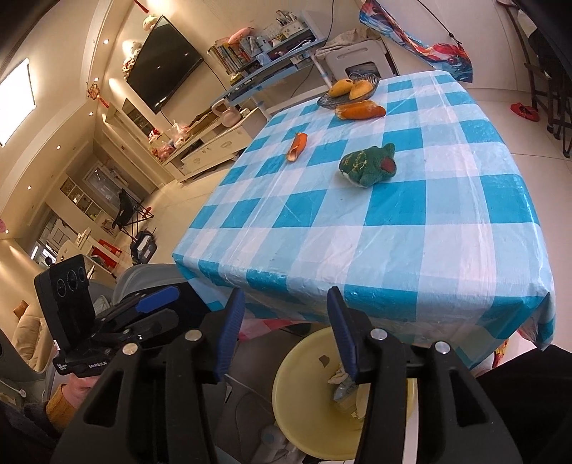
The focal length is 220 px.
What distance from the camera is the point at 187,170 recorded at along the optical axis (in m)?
2.402

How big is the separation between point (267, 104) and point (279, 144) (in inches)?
56.97

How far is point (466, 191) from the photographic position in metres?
0.137

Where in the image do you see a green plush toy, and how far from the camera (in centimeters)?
(368, 164), 19.3 centimeters

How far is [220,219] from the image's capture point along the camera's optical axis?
347 millimetres

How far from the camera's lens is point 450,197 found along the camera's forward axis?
14.5cm

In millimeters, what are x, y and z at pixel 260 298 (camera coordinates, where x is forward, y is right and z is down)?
(273, -32, 76)

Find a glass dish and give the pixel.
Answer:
(327, 101)

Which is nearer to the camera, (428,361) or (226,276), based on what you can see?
(428,361)

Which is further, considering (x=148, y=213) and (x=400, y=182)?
(x=148, y=213)

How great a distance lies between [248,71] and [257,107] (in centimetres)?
33.8

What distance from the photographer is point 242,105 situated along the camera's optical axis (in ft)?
5.400

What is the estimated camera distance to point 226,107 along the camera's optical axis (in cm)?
155.8

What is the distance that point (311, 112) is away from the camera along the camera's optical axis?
0.446 meters

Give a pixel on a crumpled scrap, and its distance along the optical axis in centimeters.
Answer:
(343, 378), 40.6 centimeters

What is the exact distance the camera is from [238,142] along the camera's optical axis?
1.691 meters

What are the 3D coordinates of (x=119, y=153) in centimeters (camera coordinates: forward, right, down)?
(350.9, -364.8, -189.6)

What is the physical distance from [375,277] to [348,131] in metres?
0.258

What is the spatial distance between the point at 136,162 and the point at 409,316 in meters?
4.967

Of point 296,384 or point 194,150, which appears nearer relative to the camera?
point 296,384
